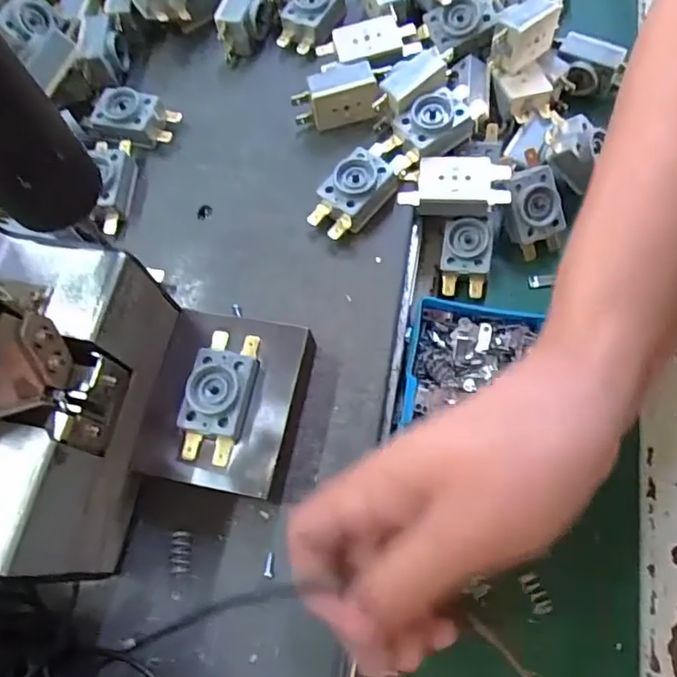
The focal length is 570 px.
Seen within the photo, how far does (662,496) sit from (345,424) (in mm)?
158

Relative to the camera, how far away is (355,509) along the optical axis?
195 millimetres

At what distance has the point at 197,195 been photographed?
33.5 centimetres

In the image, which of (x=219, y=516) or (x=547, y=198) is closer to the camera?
(x=219, y=516)

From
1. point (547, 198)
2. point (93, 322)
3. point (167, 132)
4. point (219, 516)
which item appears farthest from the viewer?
point (167, 132)

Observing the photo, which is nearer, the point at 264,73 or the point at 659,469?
the point at 659,469

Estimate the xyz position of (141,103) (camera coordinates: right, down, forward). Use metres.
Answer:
(-0.118, -0.141, 0.340)

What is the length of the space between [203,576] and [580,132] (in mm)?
306

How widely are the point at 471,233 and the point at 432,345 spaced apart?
0.228 feet

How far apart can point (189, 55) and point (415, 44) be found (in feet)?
0.50

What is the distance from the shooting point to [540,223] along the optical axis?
1.033 feet

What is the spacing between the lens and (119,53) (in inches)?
14.26

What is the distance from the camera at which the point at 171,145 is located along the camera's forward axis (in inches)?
13.75

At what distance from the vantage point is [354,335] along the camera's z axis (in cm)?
29.2

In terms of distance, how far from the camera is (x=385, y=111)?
326 millimetres

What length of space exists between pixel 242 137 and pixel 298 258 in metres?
0.09

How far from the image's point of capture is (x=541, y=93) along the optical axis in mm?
329

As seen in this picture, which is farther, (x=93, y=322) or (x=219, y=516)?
(x=219, y=516)

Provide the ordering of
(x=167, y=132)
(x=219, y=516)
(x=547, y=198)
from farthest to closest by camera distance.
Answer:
(x=167, y=132) > (x=547, y=198) > (x=219, y=516)

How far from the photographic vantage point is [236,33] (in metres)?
0.35

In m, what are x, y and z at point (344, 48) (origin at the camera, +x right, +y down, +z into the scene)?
(0.004, -0.172, 0.335)

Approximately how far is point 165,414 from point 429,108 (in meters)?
0.21

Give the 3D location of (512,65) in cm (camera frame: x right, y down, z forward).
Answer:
(10.1, -15.9, 33.0)
